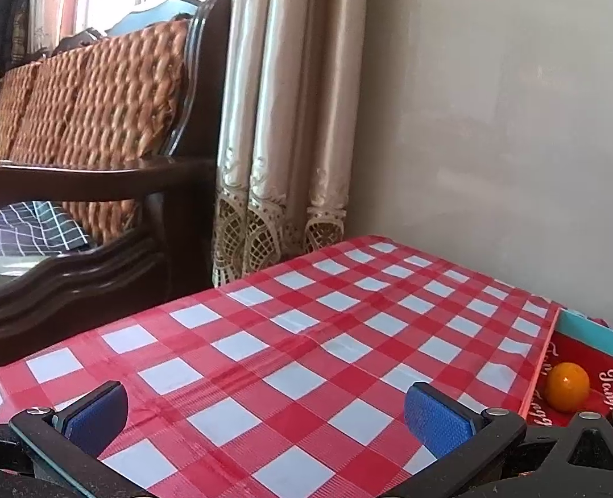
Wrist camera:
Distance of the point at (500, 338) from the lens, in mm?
371mm.
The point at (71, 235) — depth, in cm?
75.6cm.
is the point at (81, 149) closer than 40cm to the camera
No.
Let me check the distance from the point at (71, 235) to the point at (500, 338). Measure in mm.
766mm.
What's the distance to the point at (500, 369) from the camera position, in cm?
31.9cm.
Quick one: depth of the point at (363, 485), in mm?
197mm.
